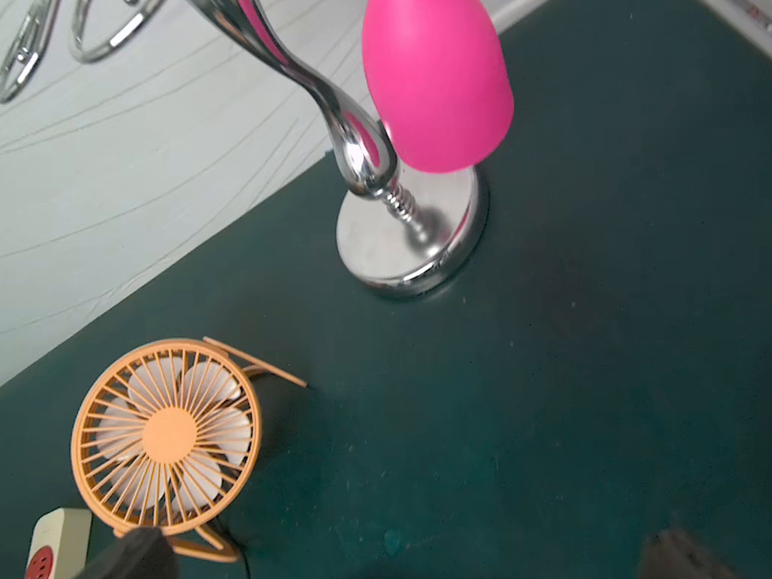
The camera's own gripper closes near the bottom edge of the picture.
**Tell me how far the end effector's fingertips are from the orange desk fan.
[A] 0.478 m
[B] 0.318 m
[C] 0.211 m**
[B] 0.318 m

